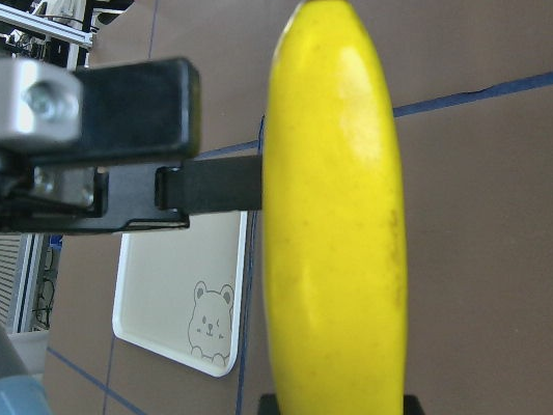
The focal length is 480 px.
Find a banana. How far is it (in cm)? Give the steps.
Position in the image: (333, 204)
Edge pixels: (263, 203), (402, 201)
Apparent size = √((402 - 263)² + (203 - 201)²) = 139 px
Physical size ≈ 3.5 cm
Distance = focal length · physical size / apparent size = 480 · 3.5 / 139 = 12.1 cm
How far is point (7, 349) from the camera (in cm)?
20.5
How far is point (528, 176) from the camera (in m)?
0.358
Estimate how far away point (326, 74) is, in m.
0.121
